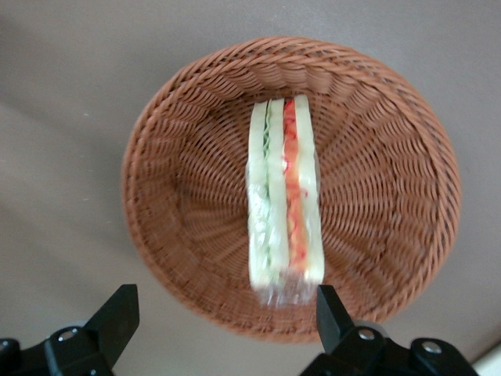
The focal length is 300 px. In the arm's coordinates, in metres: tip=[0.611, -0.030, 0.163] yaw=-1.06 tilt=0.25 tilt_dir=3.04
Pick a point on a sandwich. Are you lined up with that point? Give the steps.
Sandwich: pixel (283, 195)
Going straight down, the gripper lands at: (244, 242)
Offset right in the image: about 0.025 m
Offset up in the image: about 0.028 m
Image right, in the arm's axes = (cos(yaw), sin(yaw)) = (cos(-1.06), sin(-1.06)) = (0.489, -0.872)
Image up, in the arm's axes = (-sin(yaw), cos(yaw)) = (0.872, 0.489)
Move = offset right * image right + offset up * image up = 0.025 * (0.489, -0.872) + 0.028 * (0.872, 0.489) = (0.037, -0.008) m
Goal = tip + move = (0.611, -0.030) + (0.037, -0.008) = (0.648, -0.038) m
Distance to move = sqrt(0.037^2 + (-0.008)^2) = 0.038 m
Lined up (within 0.02 m)? 0.038 >= 0.02, so no
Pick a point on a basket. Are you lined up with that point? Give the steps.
Basket: pixel (189, 195)
Going straight down, the gripper lands at: (244, 242)
Offset right in the image: about -0.076 m
Offset up in the image: about -0.008 m, after correcting for the viewing angle (in raw pixels, the point is above the landing spot)
Image right, in the arm's axes = (cos(yaw), sin(yaw)) = (cos(-1.06), sin(-1.06)) = (0.489, -0.872)
Image up, in the arm's axes = (-sin(yaw), cos(yaw)) = (0.872, 0.489)
Move = offset right * image right + offset up * image up = -0.076 * (0.489, -0.872) + (-0.008) * (0.872, 0.489) = (-0.044, 0.062) m
Goal = tip + move = (0.611, -0.030) + (-0.044, 0.062) = (0.567, 0.032) m
Distance to move = sqrt((-0.044)^2 + 0.062^2) = 0.076 m
Lined up (within 0.02 m)? 0.076 >= 0.02, so no
